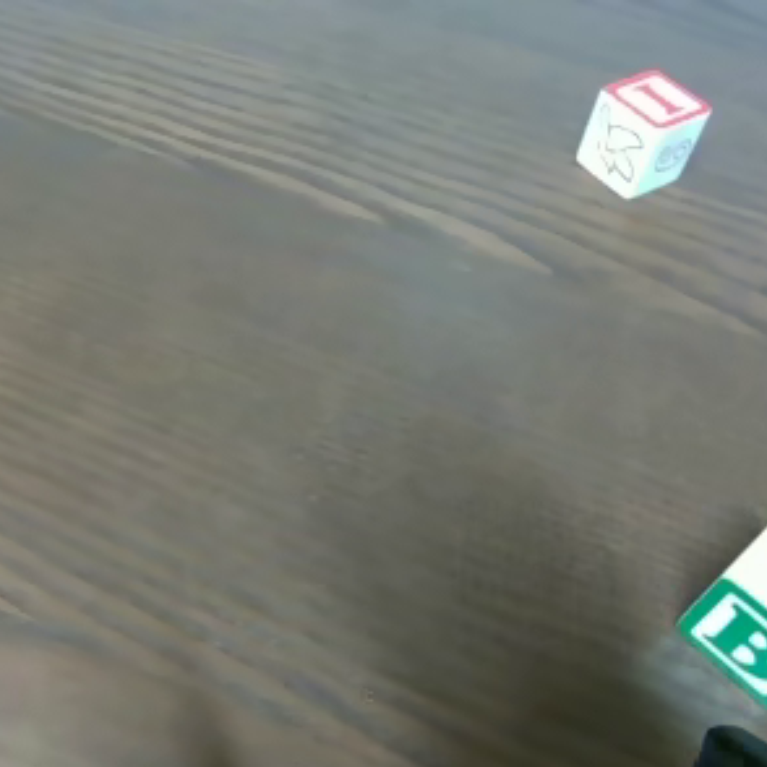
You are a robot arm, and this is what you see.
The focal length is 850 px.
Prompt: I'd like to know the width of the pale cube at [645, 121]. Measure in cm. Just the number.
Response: 3.9

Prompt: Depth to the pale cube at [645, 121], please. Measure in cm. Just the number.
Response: 29.7

